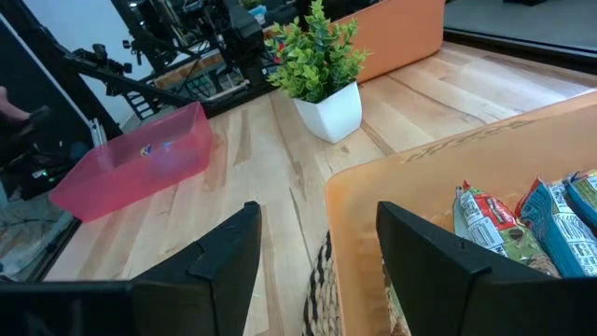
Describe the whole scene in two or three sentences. A leafy green plant in a white pot stands on a light wooden tabletop, with black gripper fingers in the foreground. An orange bin on the right holds several colourful packets, and a pinkish-red bin sits on the left. Another orange container and black mechanical equipment are visible in the background.
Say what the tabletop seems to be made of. Wood
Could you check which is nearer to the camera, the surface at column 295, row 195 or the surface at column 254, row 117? The surface at column 295, row 195
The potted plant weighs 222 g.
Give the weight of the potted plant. 222 g
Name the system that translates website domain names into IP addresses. DNS (Domain Name System)
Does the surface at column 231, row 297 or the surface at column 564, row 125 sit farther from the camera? The surface at column 564, row 125
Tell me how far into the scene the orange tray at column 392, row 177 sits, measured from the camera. Around 23.3 cm
